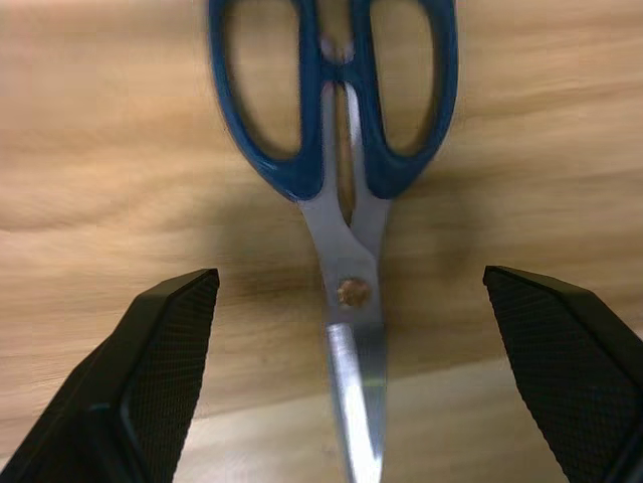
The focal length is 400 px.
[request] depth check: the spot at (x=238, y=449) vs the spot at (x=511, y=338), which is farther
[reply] It would be the spot at (x=238, y=449).
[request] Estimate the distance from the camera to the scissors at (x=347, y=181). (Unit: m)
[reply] That's 0.122 m.
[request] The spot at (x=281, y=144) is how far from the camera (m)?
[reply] Depth: 0.122 m.
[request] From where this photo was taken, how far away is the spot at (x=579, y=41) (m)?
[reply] It's roughly 0.135 m from the lens.
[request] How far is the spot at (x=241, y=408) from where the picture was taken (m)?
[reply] 0.119 m.
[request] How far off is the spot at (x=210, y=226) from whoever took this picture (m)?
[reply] That's 0.119 m.
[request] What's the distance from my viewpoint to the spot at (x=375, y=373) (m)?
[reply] Looks like 0.121 m.
